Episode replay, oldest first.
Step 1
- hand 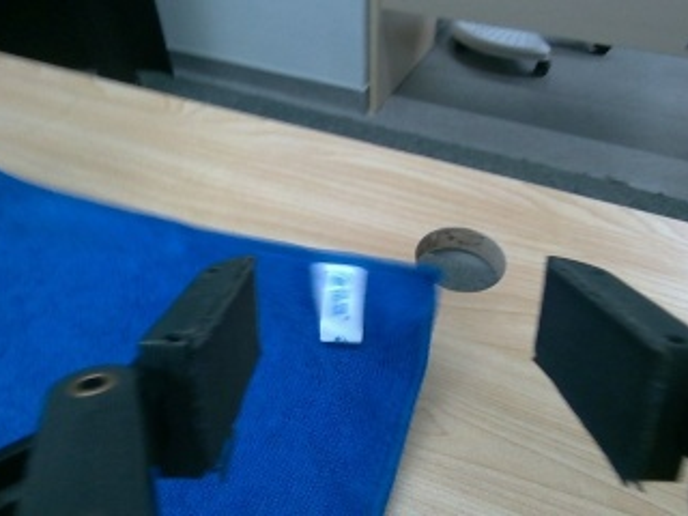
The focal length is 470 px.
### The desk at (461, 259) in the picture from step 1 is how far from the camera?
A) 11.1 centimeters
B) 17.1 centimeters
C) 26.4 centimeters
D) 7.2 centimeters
C

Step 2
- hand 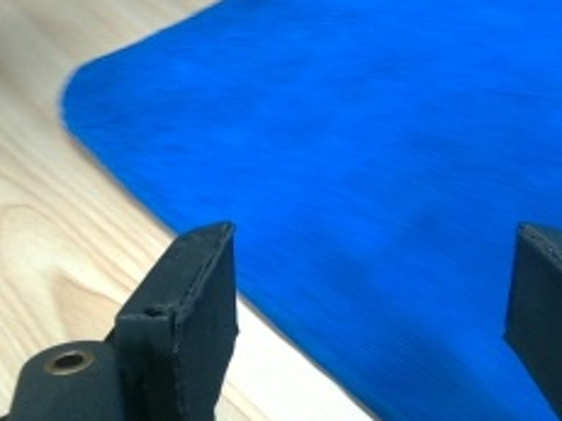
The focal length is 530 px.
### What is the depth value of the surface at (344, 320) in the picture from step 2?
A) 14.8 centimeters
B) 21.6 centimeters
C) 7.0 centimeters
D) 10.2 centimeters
A

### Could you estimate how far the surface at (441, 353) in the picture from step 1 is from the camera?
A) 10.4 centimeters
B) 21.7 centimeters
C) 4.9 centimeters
B

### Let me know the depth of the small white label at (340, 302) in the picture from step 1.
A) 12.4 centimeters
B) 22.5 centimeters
B

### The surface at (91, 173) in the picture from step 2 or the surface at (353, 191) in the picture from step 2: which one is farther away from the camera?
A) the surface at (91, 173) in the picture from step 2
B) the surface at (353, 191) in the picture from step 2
A

